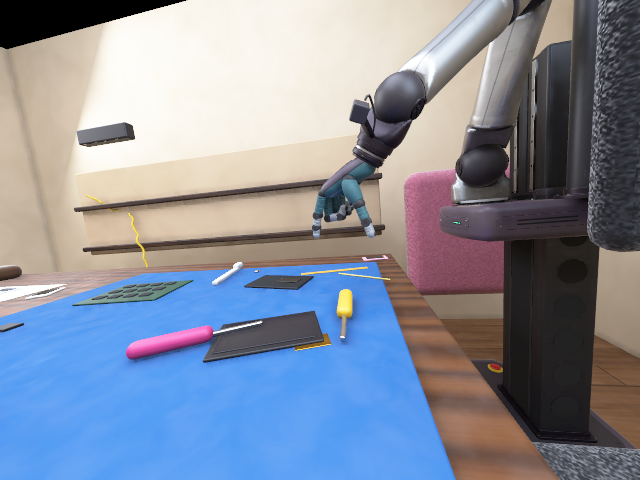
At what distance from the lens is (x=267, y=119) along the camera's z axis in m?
1.793

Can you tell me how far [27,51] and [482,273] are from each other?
3921 mm

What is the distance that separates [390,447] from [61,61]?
3.397m

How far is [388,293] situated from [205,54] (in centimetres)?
228.8

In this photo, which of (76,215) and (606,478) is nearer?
(606,478)

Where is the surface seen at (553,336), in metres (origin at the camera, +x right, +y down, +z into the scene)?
(0.592, 0.245, 0.585)

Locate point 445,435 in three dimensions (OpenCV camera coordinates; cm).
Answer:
(10.1, 15.8, 18.6)

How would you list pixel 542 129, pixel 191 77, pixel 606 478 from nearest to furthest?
pixel 606 478 → pixel 542 129 → pixel 191 77

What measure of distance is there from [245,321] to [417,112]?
0.438 meters

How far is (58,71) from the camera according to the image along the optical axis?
202.0cm

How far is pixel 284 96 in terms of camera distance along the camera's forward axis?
1.750 m

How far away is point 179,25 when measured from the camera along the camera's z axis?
1802 millimetres

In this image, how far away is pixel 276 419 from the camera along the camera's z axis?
205 mm

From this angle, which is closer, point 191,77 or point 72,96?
point 191,77

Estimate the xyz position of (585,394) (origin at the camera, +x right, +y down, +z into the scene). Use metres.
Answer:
(0.681, 0.396, 0.591)

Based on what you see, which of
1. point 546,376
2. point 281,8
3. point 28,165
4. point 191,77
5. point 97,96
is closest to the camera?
point 546,376

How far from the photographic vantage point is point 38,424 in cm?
22.3

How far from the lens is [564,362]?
58.9cm

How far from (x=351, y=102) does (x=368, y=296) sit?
65.15 inches

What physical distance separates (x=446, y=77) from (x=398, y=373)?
42.7 cm

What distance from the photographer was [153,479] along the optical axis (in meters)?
0.166

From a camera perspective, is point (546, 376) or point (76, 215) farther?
point (76, 215)

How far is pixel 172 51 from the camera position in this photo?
1838mm
